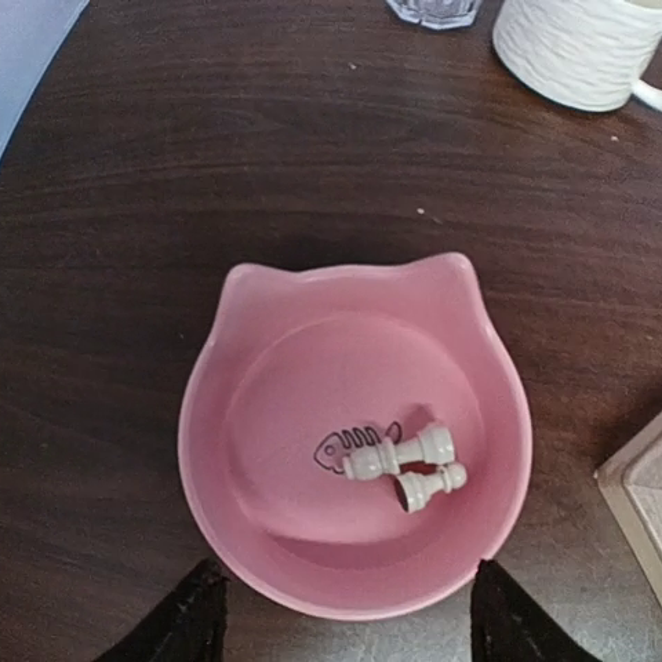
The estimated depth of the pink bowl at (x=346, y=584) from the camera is 15.8 centimetres.
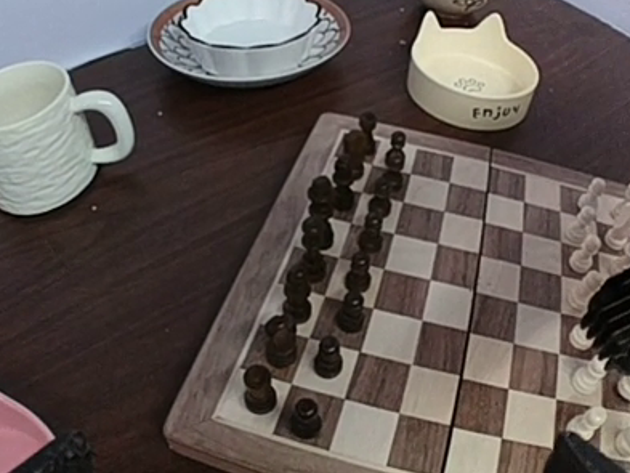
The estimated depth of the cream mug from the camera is 34.9 centimetres.
